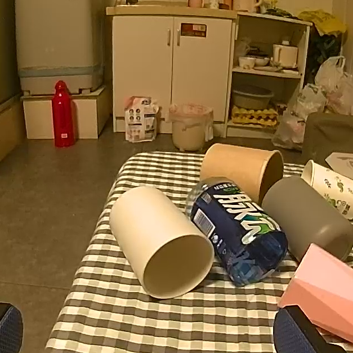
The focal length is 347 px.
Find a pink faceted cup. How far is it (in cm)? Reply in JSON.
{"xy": [337, 296], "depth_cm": 24.5}
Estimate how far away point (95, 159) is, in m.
1.826
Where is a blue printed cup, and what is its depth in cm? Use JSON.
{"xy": [239, 231], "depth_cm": 30.3}
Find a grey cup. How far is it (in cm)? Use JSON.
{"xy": [309, 217], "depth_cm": 32.8}
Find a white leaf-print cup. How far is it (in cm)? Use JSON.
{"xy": [331, 189], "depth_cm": 40.3}
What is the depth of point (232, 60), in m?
1.869
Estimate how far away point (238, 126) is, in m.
2.074
